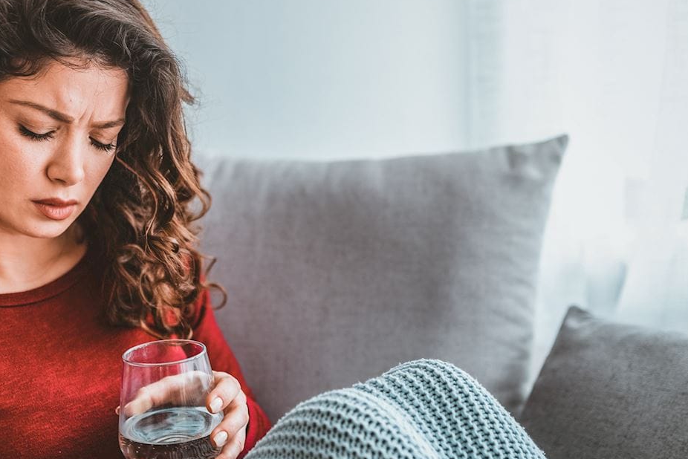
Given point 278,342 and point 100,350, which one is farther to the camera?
point 278,342

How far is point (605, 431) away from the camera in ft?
3.65

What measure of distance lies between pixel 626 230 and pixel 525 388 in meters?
0.38

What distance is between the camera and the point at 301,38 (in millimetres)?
1774

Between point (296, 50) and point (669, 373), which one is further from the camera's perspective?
point (296, 50)

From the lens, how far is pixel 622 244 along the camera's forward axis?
5.22 ft

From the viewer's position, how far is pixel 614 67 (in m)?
1.53

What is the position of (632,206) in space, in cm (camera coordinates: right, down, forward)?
(52, -4, 154)

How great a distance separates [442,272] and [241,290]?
0.33 m

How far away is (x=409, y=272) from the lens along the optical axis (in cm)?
133

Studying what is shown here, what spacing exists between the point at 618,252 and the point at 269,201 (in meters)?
0.67

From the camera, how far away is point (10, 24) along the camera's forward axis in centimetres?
95

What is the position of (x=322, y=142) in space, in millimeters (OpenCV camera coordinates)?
(-50, -190, 1838)

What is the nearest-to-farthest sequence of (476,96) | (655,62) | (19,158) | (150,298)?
1. (19,158)
2. (150,298)
3. (655,62)
4. (476,96)

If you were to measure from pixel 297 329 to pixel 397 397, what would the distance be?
484mm

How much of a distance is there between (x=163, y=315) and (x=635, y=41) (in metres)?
0.94

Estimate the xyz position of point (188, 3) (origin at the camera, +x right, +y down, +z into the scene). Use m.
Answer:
(-0.31, -0.46, 1.66)

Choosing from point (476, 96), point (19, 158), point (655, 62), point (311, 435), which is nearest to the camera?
point (311, 435)

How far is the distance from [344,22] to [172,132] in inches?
29.4

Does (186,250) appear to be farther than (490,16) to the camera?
No

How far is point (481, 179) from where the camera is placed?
1370 millimetres

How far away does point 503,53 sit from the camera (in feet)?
5.57

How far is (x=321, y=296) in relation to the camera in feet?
4.40
